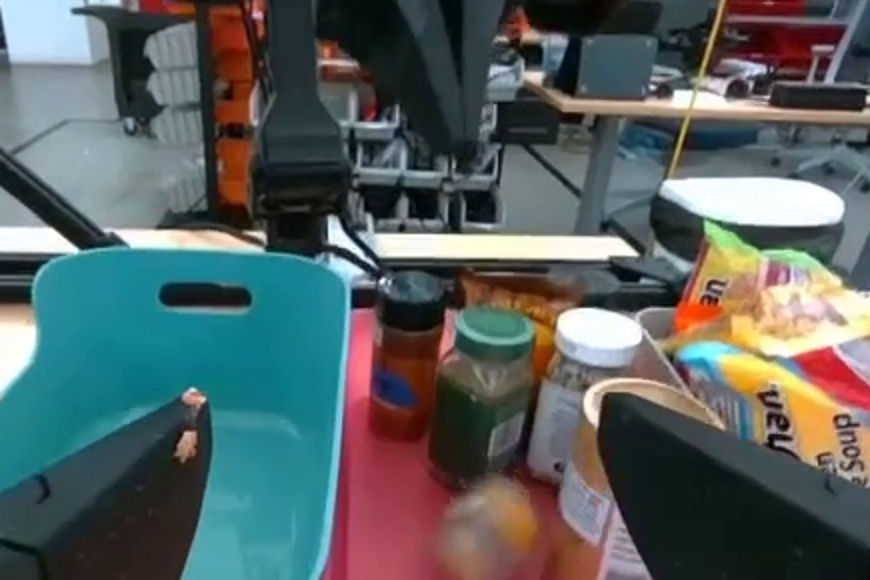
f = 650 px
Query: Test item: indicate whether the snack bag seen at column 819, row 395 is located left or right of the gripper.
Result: right
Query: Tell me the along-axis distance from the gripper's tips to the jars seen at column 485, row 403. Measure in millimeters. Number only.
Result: 224
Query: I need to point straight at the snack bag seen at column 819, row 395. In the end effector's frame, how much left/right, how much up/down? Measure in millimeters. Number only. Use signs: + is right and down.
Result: (186, 71)
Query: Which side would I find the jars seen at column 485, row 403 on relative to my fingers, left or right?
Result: right
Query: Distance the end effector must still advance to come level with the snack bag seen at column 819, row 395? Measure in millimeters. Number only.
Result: 139
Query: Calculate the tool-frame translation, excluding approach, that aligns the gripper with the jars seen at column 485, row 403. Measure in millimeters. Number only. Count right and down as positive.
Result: (69, 122)
